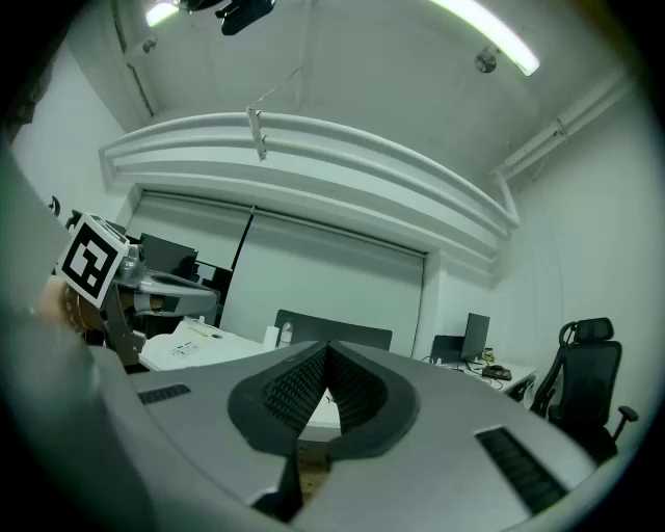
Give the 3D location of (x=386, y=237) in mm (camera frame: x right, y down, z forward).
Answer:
(492, -255, 1387)

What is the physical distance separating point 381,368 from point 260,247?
1387mm

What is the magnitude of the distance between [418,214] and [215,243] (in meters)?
1.838

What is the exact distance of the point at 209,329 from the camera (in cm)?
80.9

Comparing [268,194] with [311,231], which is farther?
[311,231]

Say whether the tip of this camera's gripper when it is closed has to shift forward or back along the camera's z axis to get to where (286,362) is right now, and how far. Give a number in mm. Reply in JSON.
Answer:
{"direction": "back", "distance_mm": 32}

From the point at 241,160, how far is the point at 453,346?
7.993ft

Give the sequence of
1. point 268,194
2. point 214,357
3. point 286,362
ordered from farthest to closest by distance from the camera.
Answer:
1. point 268,194
2. point 214,357
3. point 286,362

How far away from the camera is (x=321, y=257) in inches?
52.83

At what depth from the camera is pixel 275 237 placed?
131.9 cm

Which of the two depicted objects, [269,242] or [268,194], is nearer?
[268,194]

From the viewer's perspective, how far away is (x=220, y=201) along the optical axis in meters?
1.278

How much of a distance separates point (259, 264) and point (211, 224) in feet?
2.145

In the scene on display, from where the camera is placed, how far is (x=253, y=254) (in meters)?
1.260

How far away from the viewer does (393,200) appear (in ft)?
3.962

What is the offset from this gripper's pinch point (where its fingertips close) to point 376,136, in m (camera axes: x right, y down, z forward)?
(0.267, -0.808, 0.648)

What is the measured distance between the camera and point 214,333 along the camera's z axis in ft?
2.626

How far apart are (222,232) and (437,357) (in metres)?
2.187

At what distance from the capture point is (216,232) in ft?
4.111

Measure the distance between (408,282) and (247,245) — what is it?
151.3 centimetres

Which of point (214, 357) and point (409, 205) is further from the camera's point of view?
point (409, 205)

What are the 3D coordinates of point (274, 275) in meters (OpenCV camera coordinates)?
(-0.473, 0.088, 1.252)

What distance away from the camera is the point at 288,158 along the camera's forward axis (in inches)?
44.88

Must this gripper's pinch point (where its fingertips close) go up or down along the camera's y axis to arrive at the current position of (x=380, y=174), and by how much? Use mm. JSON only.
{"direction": "up", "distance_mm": 681}

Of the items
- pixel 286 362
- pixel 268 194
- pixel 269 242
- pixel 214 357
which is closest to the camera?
pixel 286 362

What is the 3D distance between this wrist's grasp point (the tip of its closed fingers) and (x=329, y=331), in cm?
94.6

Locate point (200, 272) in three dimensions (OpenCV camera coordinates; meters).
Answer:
(-1.184, 0.067, 1.167)
